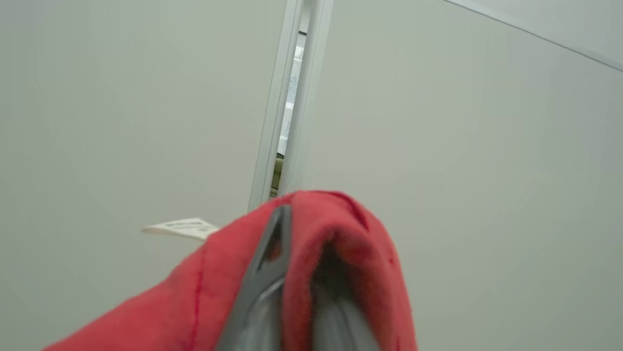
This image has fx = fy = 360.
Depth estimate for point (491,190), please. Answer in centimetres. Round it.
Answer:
71
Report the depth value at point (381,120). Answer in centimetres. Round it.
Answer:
64
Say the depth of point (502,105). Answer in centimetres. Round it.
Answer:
72
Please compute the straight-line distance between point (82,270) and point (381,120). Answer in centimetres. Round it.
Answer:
52
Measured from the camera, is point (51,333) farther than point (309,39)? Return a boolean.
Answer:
false
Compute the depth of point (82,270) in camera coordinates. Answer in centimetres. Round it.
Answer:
47
